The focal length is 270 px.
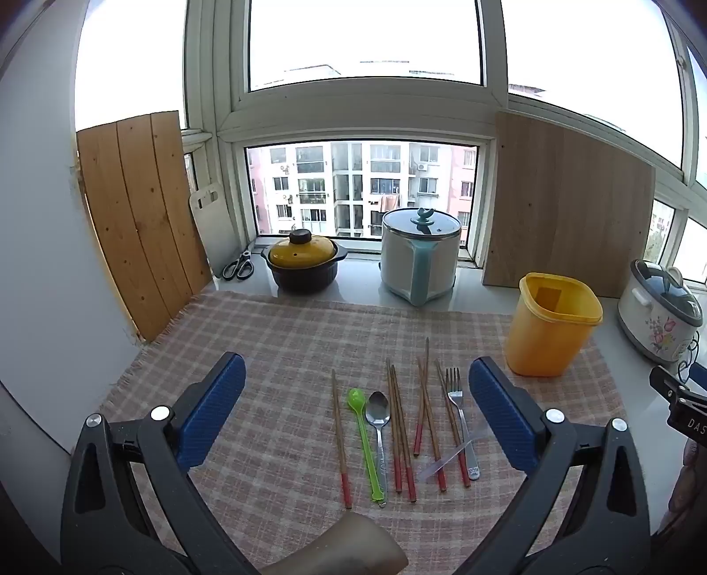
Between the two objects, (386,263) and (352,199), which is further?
(352,199)

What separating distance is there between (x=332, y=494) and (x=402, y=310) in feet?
1.196

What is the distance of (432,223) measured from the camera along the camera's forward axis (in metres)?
0.533

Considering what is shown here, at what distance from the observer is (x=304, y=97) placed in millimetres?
527

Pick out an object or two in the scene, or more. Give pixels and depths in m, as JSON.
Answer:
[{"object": "checked cloth", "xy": [283, 336], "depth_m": 0.475}]

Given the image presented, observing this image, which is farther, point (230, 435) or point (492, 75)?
point (492, 75)

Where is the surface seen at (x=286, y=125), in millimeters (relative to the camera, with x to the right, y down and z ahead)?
(-164, -371, 567)

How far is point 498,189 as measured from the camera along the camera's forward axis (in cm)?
51.3

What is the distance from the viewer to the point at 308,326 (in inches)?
19.64

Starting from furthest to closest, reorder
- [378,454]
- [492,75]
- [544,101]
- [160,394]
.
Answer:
1. [544,101]
2. [492,75]
3. [160,394]
4. [378,454]

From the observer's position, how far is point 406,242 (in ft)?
1.616

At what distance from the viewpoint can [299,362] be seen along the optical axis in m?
0.426

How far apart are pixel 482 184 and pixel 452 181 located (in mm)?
84

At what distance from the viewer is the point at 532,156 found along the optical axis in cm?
46.1

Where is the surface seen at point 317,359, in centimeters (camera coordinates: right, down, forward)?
(-6.0, 13.1, 43.1)

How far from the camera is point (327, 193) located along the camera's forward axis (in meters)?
0.719

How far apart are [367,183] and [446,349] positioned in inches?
18.26

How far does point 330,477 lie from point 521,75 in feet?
2.936
